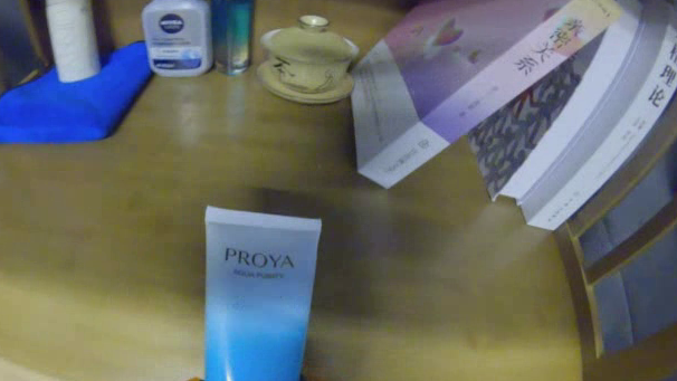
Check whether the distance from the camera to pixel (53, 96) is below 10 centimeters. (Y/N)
N
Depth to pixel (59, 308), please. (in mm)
Approximately 146 millimeters.
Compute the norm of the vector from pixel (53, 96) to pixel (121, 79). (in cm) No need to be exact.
7 centimeters or so.
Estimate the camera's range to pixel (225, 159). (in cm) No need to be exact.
The camera is 25 centimeters from pixel (225, 159).
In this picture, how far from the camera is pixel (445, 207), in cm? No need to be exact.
The camera is 26 centimeters from pixel (445, 207).
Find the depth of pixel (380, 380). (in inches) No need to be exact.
7 inches, roughly.
